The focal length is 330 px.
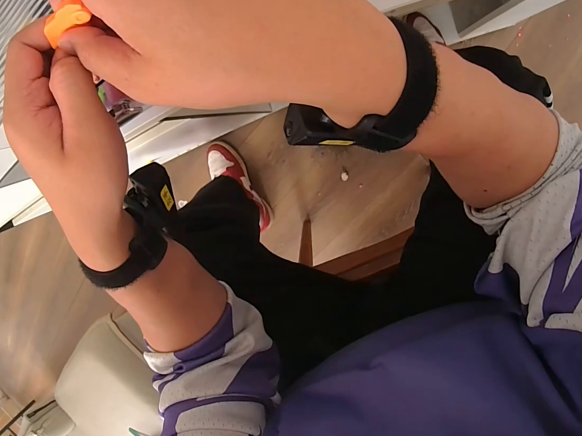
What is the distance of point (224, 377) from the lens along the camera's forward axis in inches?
12.10

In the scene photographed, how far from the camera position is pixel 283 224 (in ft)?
3.49

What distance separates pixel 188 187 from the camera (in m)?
1.08

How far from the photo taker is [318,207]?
3.382ft

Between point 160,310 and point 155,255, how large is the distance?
57mm

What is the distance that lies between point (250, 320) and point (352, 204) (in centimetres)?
68.6

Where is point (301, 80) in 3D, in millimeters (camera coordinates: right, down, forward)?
(5, -57, 127)

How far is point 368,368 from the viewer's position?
0.31 metres

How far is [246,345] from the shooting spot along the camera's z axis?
0.34 m

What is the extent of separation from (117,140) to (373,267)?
0.50 m

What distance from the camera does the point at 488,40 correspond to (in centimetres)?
78.4

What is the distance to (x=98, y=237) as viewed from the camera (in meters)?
0.19

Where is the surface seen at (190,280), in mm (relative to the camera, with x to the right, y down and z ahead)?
(-95, 61, 299)

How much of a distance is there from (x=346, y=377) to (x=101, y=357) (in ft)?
2.86

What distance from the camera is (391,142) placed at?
0.552 feet

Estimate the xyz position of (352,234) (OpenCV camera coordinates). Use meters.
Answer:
(0.197, 0.053, 1.030)

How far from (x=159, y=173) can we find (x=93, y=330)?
945 millimetres

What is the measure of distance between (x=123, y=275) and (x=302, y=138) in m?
0.16

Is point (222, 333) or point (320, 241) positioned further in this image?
point (320, 241)
